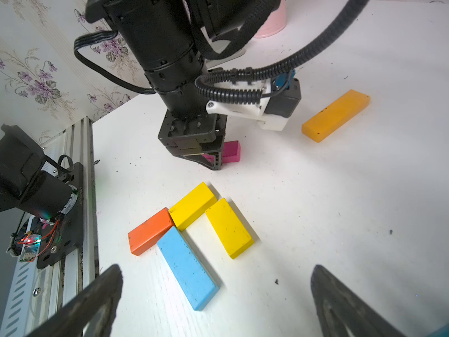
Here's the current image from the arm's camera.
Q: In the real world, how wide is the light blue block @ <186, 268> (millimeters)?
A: Roughly 30 mm.
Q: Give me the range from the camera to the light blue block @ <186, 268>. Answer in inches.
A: Roughly 8.0 in from the viewpoint.
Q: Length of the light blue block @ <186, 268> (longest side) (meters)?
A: 0.086 m or so.
